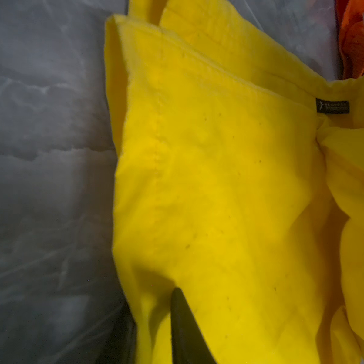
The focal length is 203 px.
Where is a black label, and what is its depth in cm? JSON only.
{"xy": [333, 106], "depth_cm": 20.2}
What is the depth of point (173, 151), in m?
0.094
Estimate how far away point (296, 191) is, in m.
0.155
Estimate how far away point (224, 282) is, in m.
0.112
